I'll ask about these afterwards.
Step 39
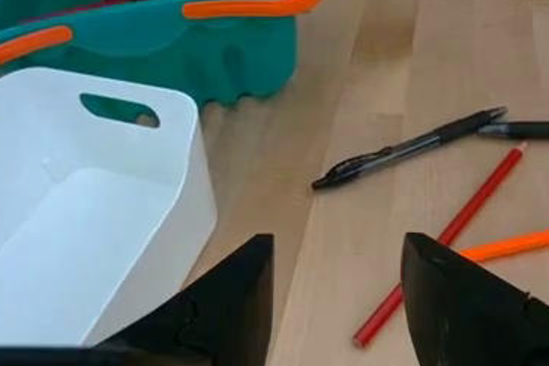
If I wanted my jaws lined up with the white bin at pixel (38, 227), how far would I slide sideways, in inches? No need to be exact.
7 inches left

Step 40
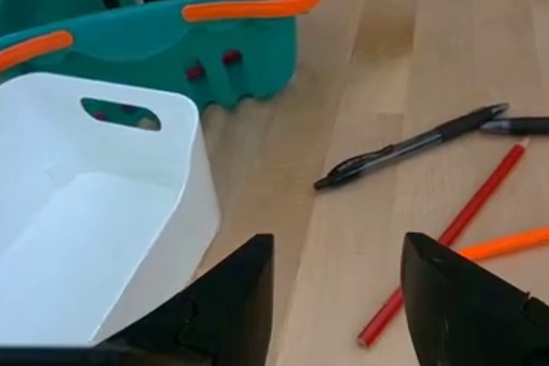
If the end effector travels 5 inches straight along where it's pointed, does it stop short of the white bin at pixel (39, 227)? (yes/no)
yes

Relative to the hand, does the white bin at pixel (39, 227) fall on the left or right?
left

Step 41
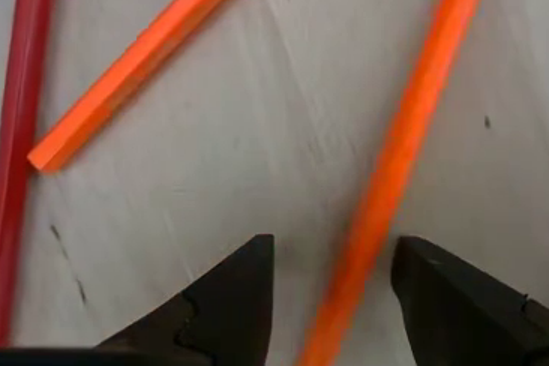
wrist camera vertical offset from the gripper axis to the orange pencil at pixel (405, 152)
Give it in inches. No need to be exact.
1 inch up

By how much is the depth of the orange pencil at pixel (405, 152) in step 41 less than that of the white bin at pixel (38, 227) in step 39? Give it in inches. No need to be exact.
8 inches

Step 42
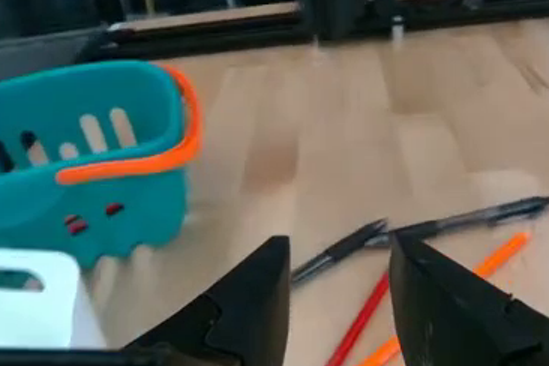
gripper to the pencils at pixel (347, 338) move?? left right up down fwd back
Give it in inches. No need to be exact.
1 inch right / 5 inches down / 5 inches forward

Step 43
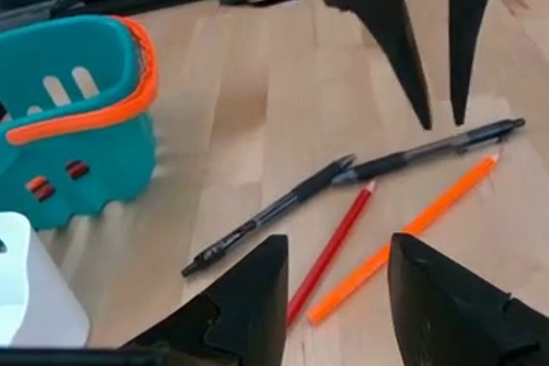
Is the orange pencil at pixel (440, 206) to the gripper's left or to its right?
right

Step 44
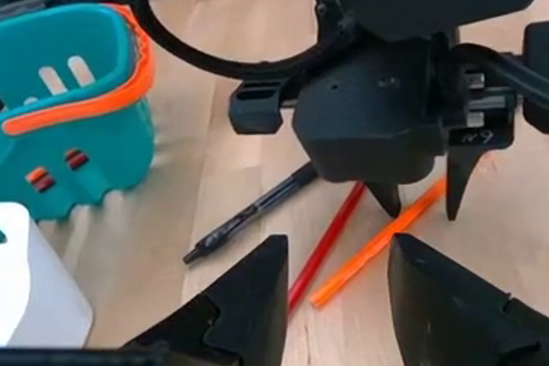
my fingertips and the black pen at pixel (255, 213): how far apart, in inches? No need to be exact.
8 inches

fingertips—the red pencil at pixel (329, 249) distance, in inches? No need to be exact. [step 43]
7 inches

